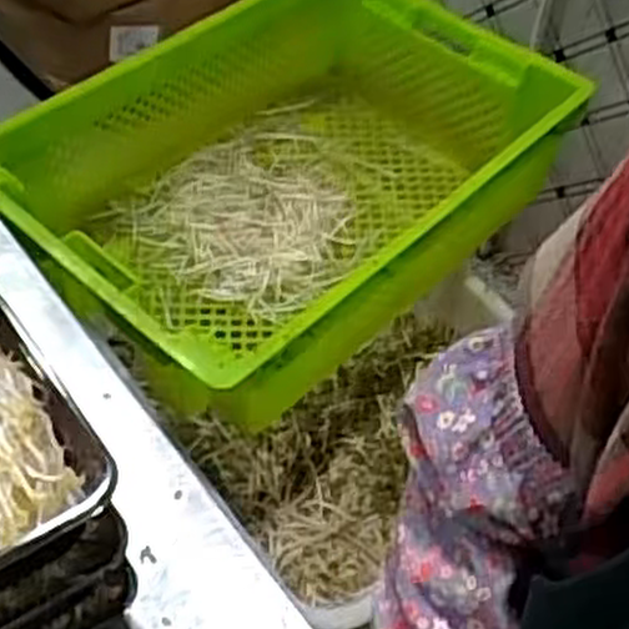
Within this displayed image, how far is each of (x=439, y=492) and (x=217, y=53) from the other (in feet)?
3.023

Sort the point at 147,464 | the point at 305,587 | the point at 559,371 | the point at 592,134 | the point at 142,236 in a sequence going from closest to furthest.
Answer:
the point at 559,371 → the point at 147,464 → the point at 305,587 → the point at 142,236 → the point at 592,134

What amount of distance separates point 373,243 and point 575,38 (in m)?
0.654

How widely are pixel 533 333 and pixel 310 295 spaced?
774mm

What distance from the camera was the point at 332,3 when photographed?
1322 mm

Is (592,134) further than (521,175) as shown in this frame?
Yes

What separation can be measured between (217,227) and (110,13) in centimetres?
108.6

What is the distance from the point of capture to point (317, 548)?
1.116m

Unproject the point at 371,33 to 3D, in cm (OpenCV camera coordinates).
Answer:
(8.0, -39.3, 139.1)

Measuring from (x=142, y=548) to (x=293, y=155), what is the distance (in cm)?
74.6

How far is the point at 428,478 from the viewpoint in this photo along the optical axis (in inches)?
17.30

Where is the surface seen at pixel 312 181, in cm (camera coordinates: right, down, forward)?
(-0.2, -17.1, 127.6)

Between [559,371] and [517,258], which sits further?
[517,258]

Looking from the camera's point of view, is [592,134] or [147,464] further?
[592,134]

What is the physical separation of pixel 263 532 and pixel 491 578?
2.354 ft

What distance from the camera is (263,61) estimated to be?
132.2 cm

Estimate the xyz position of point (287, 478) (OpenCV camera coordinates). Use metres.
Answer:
(-0.032, 0.194, 1.169)

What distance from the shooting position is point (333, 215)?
1.231 m

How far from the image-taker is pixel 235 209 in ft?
3.917

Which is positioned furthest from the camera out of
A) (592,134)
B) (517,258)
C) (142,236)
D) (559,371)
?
(517,258)

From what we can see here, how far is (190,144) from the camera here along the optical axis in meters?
1.330

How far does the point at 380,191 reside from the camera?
50.52 inches

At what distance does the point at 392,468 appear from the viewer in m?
1.148
